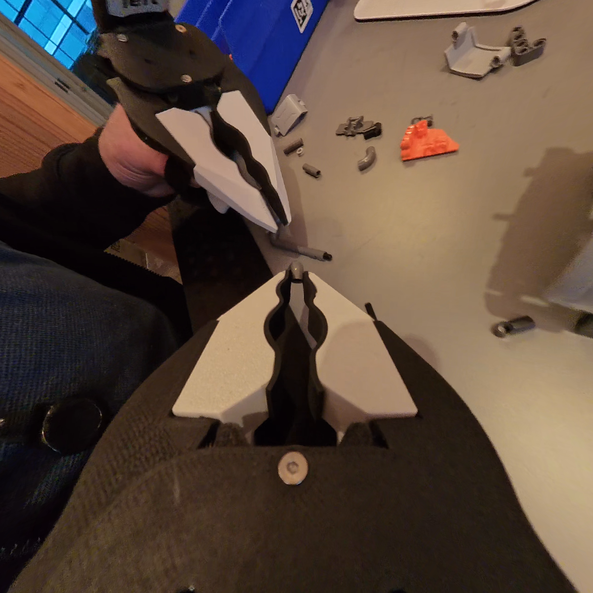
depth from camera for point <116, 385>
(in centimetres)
18.2 centimetres

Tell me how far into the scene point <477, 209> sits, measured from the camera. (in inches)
6.3 inches

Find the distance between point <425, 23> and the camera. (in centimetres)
24.3 centimetres

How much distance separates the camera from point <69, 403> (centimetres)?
15.2 centimetres

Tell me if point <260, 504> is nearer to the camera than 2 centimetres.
No

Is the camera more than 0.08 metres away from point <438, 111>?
Yes

